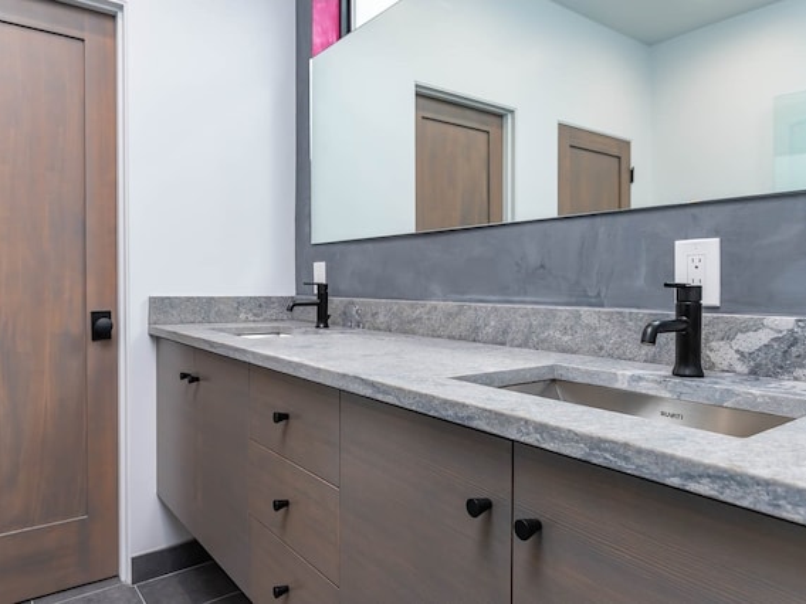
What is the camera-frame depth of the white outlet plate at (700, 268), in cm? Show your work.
Opposite edges: (704, 238), (704, 307)
Real size across the view ≈ 12.9 cm
Apparent size = 307 - 238 = 69 px
Focal length ≈ 550 px
Distance = focal length · real size / apparent size = 550 · 12.9 / 69 = 102.8 cm
